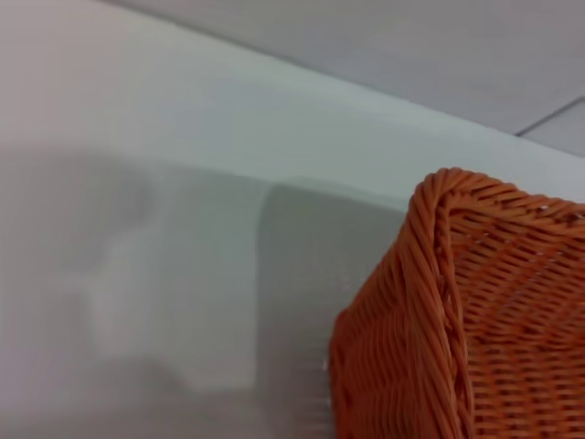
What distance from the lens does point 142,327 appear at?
230 millimetres

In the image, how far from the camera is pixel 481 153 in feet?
1.32

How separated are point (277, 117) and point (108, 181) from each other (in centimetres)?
10.9

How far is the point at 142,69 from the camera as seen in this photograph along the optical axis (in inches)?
10.88

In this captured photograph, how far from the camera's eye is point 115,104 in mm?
262

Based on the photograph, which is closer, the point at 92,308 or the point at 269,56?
the point at 92,308

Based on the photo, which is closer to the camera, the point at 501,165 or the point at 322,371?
the point at 322,371

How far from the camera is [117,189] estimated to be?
24.7 centimetres

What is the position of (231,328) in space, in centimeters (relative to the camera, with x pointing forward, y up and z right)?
(25.0, -4.8, -2.5)

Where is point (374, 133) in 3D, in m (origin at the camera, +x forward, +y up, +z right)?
(0.356, 0.056, 0.056)

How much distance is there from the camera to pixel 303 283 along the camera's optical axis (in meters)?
0.28

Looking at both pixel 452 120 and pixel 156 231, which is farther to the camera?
pixel 452 120

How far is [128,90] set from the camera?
0.27m

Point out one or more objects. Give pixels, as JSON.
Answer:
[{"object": "basket", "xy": [475, 320]}]

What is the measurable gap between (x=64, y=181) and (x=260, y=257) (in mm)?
94

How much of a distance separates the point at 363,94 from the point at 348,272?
0.13 metres

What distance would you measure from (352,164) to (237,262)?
0.11 meters

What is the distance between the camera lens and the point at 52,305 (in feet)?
0.71
